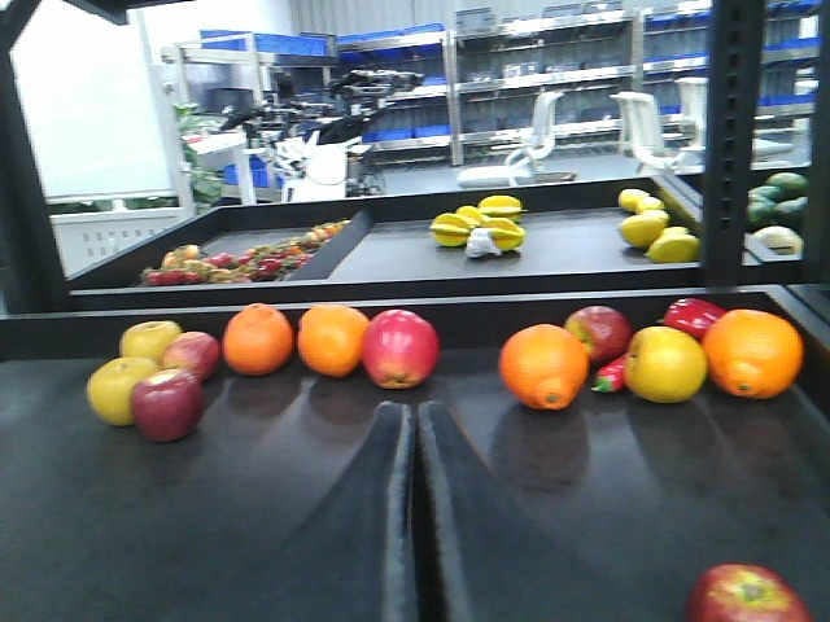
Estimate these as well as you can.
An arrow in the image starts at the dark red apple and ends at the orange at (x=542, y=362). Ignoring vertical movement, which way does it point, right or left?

right

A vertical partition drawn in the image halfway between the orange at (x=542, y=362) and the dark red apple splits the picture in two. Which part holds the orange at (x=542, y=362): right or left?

right

